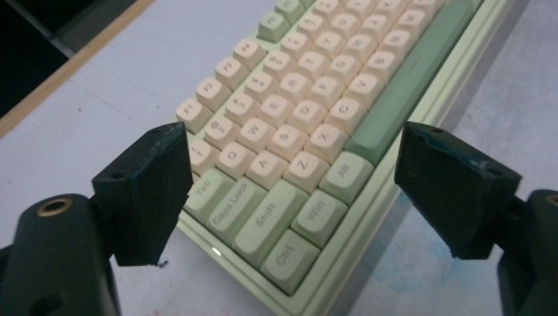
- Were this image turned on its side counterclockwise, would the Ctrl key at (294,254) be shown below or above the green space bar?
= below
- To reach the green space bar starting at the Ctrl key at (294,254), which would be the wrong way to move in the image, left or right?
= left
